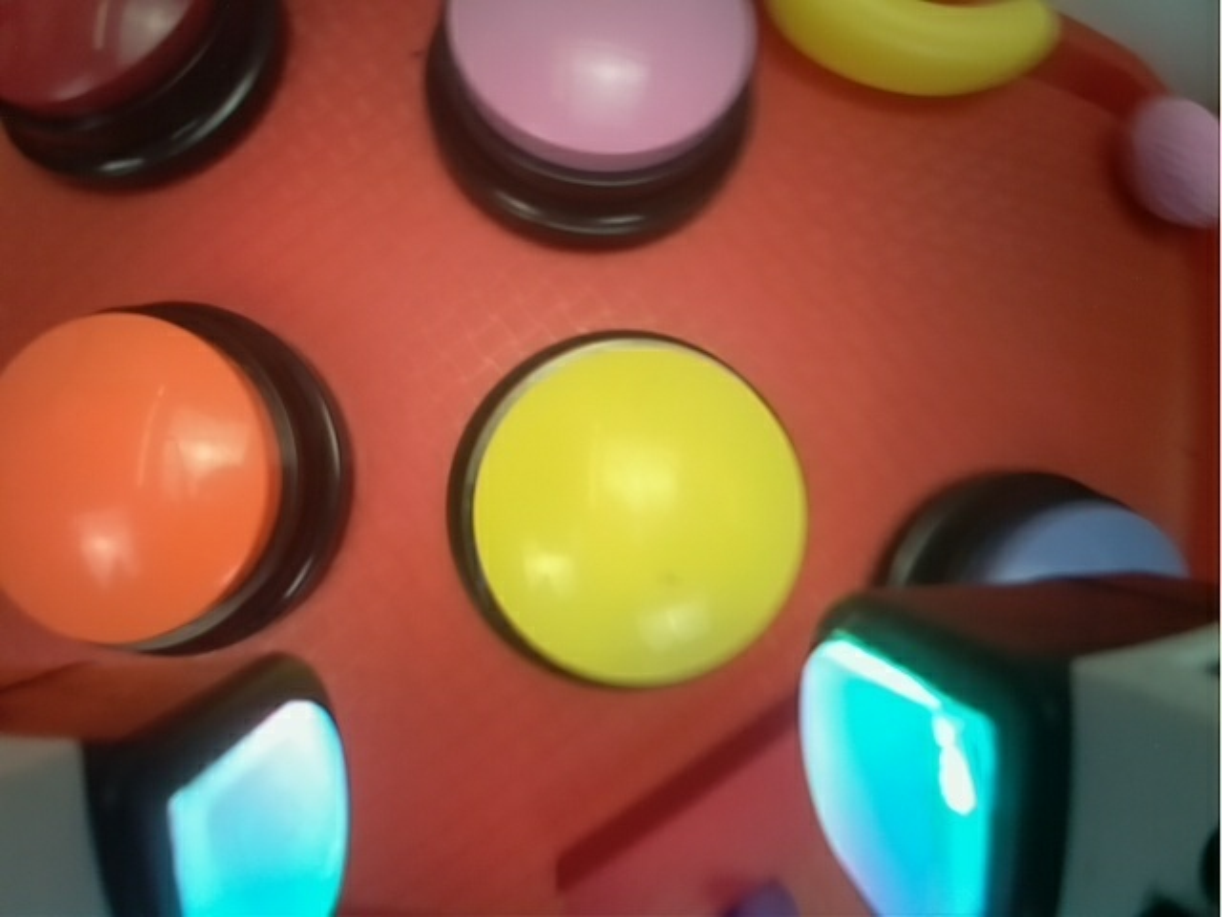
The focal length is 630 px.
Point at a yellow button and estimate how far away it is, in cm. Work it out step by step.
Position in the image: (636, 505)
Edges: (449, 510), (806, 510)
Apparent span = 806 - 449 = 357 px
Actual span: about 7.9 cm
Depth = focal length * actual span / apparent span = 630 * 7.9 / 357 = 13.9 cm
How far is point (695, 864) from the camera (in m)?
0.151
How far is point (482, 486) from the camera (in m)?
0.133
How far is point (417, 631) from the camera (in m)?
0.161
